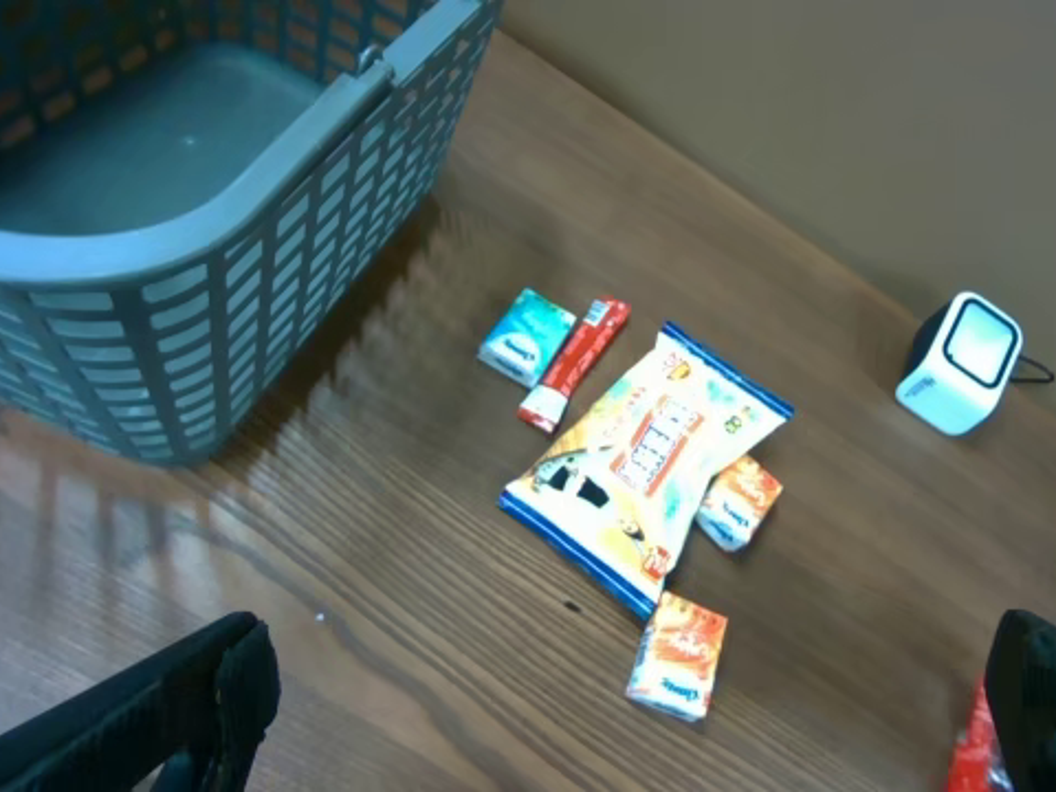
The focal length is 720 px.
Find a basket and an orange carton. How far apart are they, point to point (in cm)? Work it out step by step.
Basket: at (188, 146), depth ≈ 54.7 cm
Orange carton: at (683, 639), depth ≈ 50.1 cm
Offset across the image ≈ 52.5 cm
Depth offset = 54.7 − 50.1 = 4.6 cm
Distance = √(offset across the image² + depth offset²) = √(52.5² + 4.6²) = 52.7 cm
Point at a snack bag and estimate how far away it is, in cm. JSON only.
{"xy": [610, 493], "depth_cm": 53.7}
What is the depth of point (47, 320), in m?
0.261
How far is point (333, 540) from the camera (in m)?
0.473
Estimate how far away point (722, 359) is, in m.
0.632
